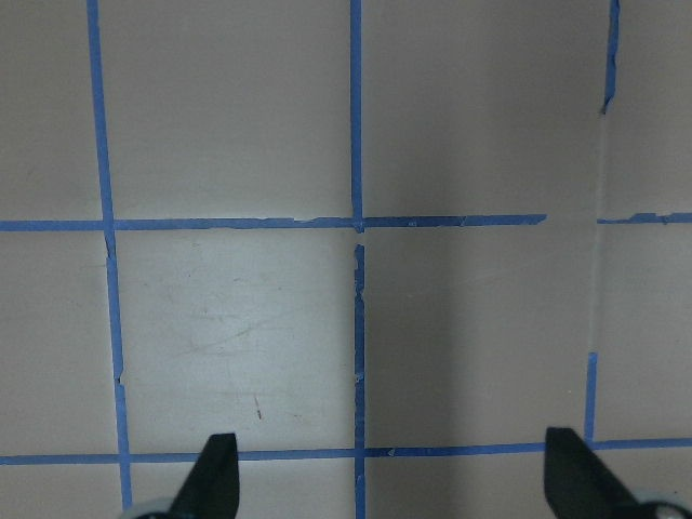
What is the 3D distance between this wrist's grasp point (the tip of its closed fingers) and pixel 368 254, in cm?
34.3

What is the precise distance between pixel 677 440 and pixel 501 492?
0.648 feet

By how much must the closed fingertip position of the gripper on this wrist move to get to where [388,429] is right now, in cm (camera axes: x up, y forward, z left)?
(-11.7, 36.1, -2.9)

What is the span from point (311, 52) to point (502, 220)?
0.800ft

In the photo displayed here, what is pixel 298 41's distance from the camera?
46.8 cm

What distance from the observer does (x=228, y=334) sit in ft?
1.647

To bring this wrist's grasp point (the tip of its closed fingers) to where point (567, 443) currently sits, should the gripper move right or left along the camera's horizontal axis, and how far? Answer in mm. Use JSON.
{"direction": "right", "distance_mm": 45}

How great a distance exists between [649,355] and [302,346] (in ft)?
1.183

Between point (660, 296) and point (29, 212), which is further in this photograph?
point (660, 296)

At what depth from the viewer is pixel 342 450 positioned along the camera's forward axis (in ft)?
1.713

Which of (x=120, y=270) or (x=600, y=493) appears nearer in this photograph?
(x=600, y=493)

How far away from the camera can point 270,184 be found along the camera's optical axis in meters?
0.485

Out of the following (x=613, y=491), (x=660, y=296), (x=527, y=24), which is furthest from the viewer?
(x=660, y=296)

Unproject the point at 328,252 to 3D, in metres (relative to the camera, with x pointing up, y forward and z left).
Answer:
(0.009, 0.495, 0.021)

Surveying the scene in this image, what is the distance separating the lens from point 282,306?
19.70 inches

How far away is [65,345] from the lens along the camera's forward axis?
1.632 feet

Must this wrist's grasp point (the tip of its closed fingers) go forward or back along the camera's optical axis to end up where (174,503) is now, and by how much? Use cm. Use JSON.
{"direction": "back", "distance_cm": 4.8}

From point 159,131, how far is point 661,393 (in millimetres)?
575

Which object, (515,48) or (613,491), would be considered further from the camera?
(515,48)

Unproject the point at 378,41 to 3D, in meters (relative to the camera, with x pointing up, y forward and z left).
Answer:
(0.207, 0.471, -0.028)

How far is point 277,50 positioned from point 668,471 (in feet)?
1.960

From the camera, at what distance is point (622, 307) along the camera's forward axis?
0.514 metres

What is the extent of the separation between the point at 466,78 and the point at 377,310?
24.1 centimetres

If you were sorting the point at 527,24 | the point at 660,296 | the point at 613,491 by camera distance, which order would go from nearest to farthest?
1. the point at 613,491
2. the point at 527,24
3. the point at 660,296

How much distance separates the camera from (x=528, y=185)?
49.4 centimetres

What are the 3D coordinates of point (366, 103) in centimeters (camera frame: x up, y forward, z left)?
(15.1, 47.8, -1.6)

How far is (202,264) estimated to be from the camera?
0.492 m
